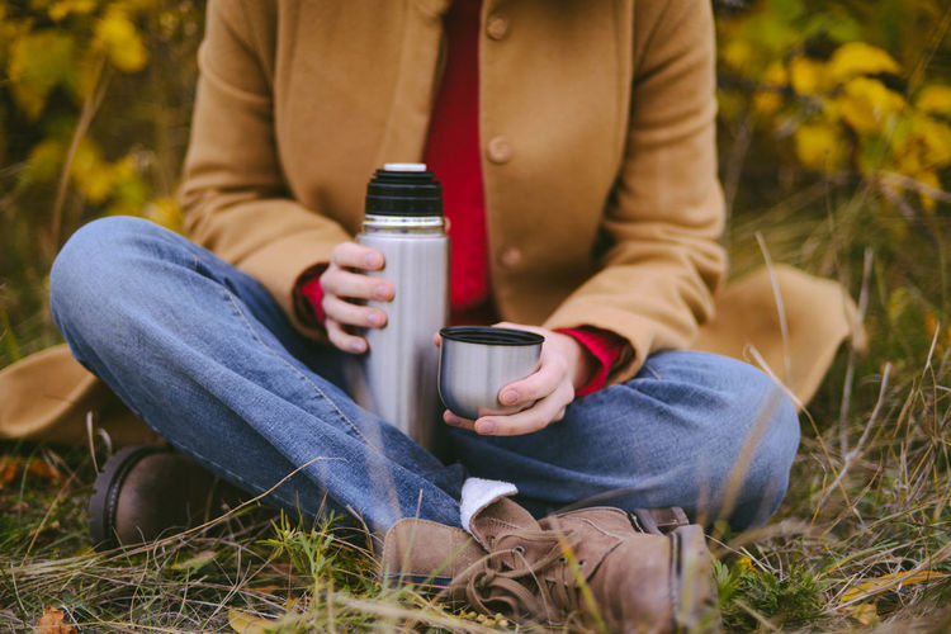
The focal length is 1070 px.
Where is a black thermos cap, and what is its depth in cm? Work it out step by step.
Pixel: (403, 192)
Endpoints: (367, 192), (441, 192)
Size in pixels = 441 - 367 = 74 px
Real size ≈ 6.4 cm
Distance = focal length * real size / size in pixels = 1070 * 6.4 / 74 = 92.5 cm
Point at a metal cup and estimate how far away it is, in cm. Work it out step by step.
Pixel: (483, 367)
Endpoints: (440, 396), (536, 334)
Size in pixels = sqrt((536 - 440)^2 + (396 - 334)^2) = 114 px
Real size ≈ 9.2 cm
Distance = focal length * real size / size in pixels = 1070 * 9.2 / 114 = 86.4 cm
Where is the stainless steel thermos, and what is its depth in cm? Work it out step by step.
Pixel: (412, 303)
Endpoints: (407, 164), (407, 433)
Size in pixels = 433 - 164 = 269 px
Real size ≈ 23.5 cm
Distance = focal length * real size / size in pixels = 1070 * 23.5 / 269 = 93.5 cm
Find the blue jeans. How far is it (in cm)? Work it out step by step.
Pixel: (350, 452)
Endpoints: (61, 330), (786, 482)
Size in pixels = sqrt((786 - 61)^2 + (482 - 330)^2) = 741 px
Real size ≈ 66.2 cm
Distance = focal length * real size / size in pixels = 1070 * 66.2 / 741 = 95.6 cm
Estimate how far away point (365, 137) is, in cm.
111.8
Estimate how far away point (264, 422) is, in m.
0.894
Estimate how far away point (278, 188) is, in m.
1.222
